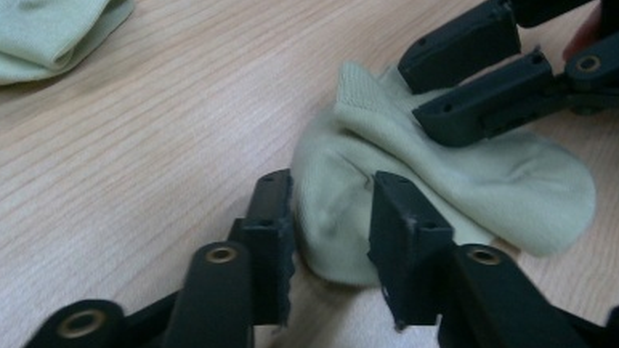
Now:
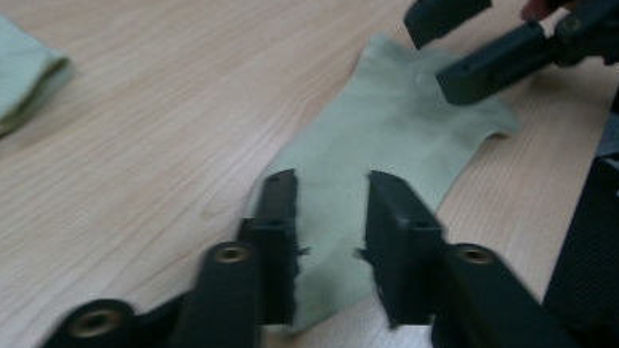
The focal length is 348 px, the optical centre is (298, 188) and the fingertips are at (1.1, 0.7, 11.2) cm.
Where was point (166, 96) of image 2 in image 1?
[242, 45]
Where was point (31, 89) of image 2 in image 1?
[94, 22]
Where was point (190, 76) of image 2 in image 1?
[267, 24]
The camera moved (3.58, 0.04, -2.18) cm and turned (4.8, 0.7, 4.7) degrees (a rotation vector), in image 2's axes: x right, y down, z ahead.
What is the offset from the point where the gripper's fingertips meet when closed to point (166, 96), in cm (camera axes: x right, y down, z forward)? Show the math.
Same point in image 1: (242, 45)
Lens distortion: small
With the camera's turn undone = (242, 45) rotated by (-4.8, -0.7, -4.7) degrees = (229, 83)
Disparity in x = 229 − 166 = 63 px
Pixels from centre = 229 − 298 = -69 px
Depth = (focal length × move right − pixels from centre × move ahead) / disparity = (348 × 3.58 − (-69) × (-2.18)) / 63 = (1245.84 − 150.42) / 63 = 1095.42 / 63 = 17.4 cm
Right of the camera = (x − centre x) × depth / focal length = (166 − 298) × 17.4 / 348 = -6.6 cm
Down from the camera = (y − centre y) × depth / focal length = (96 − 188) × 17.4 / 348 = -4.6 cm
From the fingertips = (right, down, depth) − fingertips = (-6.6, -4.6, 17.4) − (1.1, 0.7, 11.2) = (-7.7, -5.3, 6.2) cm
Is that point where the fingertips would close? no
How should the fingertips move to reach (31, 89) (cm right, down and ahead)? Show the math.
Same point in image 1: (94, 22)
Lens distortion: small
With the camera's turn undone = (94, 22) rotated by (-4.8, -0.7, -4.7) degrees = (84, 72)
Disparity in x = 84 − 31 = 53 px
Pixels from centre = 84 − 298 = -214 px
Depth = (focal length × move right − pixels from centre × move ahead) / disparity = (348 × 3.58 − (-214) × (-2.18)) / 53 = (1245.84 − 466.52) / 53 = 779.32 / 53 = 14.7 cm
Right of the camera ≈ -11.4 cm
Down from the camera ≈ -4.3 cm
From the fingertips = (right, down, depth) − fingertips = (-11.4, -4.3, 14.7) − (1.1, 0.7, 11.2) = (-12.5, -5.0, 3.5) cm
Is that point where the fingertips would close? no
